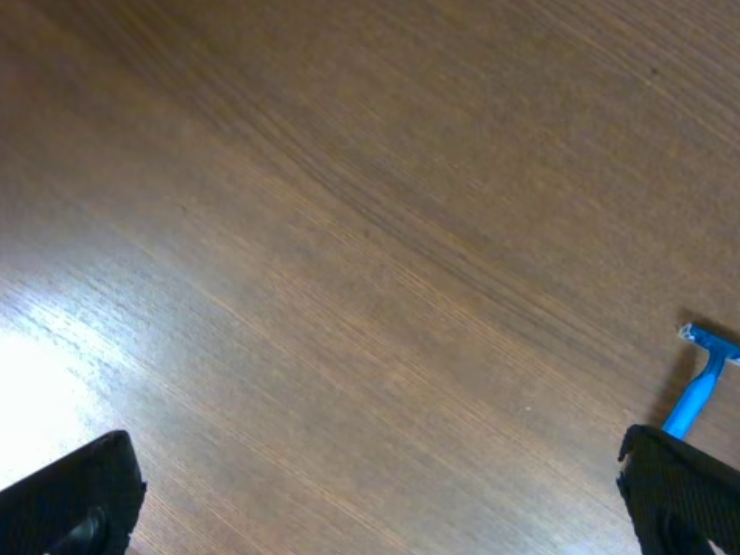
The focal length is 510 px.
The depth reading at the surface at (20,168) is 0.377 meters.
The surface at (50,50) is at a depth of 0.368 meters.
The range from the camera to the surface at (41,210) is 0.376 meters.
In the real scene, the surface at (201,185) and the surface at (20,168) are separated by 0.142 meters, point to point.
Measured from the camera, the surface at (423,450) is 0.343 meters away.
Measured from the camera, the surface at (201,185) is 0.356 meters away.
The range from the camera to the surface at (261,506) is 0.363 meters.
